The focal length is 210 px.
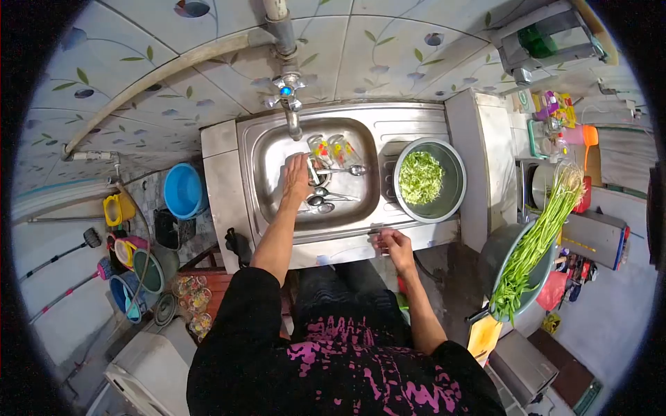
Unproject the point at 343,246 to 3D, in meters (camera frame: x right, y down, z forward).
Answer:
(0.013, 0.093, 0.657)

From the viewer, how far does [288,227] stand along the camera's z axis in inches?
18.96

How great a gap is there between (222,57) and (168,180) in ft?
3.563

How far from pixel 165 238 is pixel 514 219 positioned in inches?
73.03

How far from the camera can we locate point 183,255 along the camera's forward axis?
1.270 metres

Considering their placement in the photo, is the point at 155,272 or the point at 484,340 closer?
the point at 484,340

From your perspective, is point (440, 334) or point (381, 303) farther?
point (381, 303)

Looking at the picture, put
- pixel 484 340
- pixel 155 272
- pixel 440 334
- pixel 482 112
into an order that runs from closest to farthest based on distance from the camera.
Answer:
1. pixel 440 334
2. pixel 482 112
3. pixel 484 340
4. pixel 155 272

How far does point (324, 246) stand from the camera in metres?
0.655

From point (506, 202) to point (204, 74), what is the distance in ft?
2.644

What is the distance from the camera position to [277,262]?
39.6 cm

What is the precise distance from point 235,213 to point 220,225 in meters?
0.069

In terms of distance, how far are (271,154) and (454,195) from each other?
597mm

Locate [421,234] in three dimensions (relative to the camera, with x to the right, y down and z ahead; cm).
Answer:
(27.7, 6.1, 67.7)

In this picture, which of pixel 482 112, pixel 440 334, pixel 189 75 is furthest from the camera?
pixel 482 112

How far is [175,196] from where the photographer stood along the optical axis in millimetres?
990

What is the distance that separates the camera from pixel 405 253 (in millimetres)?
522

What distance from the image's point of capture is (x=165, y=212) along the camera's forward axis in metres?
1.039

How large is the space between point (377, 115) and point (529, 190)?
2.609 ft

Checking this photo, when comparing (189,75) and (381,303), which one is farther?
(381,303)

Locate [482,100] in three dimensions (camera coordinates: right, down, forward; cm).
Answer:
(40.3, -32.6, 43.0)

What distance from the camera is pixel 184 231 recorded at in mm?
1098

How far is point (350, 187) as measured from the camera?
72.6 centimetres
